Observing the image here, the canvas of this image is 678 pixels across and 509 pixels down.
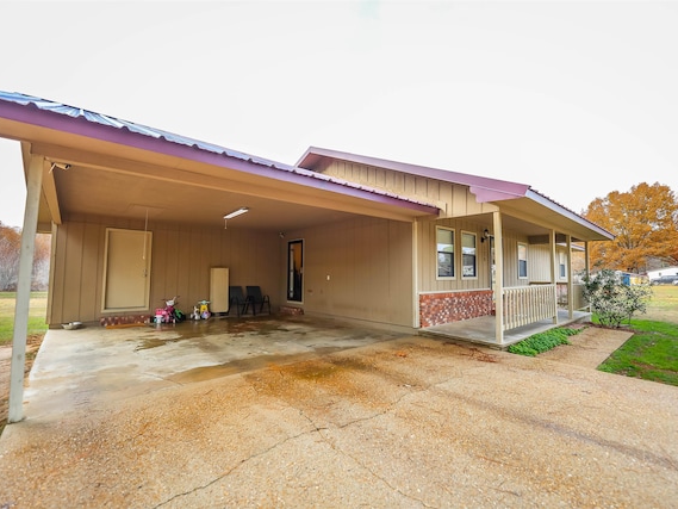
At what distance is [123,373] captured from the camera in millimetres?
3903

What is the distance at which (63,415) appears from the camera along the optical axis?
280 cm

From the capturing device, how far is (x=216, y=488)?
5.86 ft

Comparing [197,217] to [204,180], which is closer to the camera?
[204,180]

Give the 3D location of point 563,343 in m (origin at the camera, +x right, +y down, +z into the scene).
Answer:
(4.10, 1.63, 5.46)

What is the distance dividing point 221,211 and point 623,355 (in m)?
7.88

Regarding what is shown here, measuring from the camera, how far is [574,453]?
2048 mm

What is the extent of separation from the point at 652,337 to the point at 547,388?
15.7ft

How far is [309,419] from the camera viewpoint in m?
2.63

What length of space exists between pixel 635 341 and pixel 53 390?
894 cm

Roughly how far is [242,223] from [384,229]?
4.05 metres

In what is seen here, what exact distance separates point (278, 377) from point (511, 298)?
4347 mm

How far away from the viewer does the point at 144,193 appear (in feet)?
18.2

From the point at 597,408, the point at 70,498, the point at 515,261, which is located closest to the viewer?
the point at 70,498

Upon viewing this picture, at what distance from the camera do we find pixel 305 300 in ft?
29.8

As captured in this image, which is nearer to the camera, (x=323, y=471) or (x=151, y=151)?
(x=323, y=471)

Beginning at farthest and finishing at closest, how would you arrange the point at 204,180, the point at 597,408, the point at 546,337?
the point at 546,337 → the point at 204,180 → the point at 597,408

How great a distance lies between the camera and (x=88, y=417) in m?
2.73

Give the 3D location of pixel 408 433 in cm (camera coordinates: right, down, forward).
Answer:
(54, 137, 236)

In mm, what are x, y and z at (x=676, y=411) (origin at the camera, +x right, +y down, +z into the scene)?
(3070, 1429, 2670)

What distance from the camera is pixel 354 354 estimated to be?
4.69 metres

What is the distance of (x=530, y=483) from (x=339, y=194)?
3881 mm

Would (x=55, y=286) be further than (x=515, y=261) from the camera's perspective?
No
